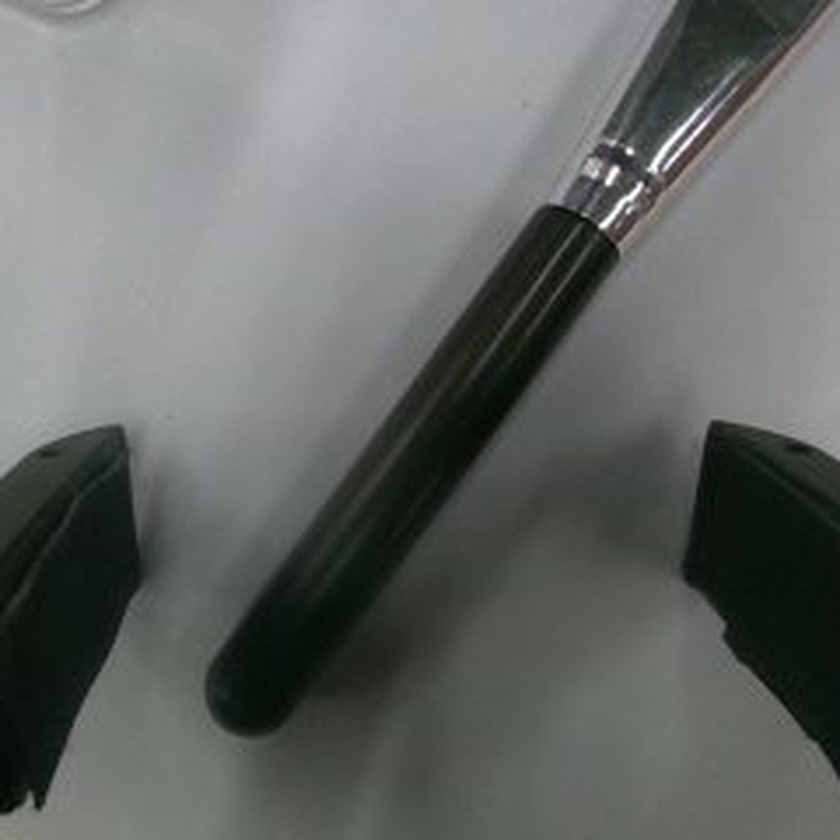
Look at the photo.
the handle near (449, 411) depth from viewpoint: 0.090m
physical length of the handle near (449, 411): 0.072m
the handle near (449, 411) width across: 0.011m
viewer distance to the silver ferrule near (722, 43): 0.093m
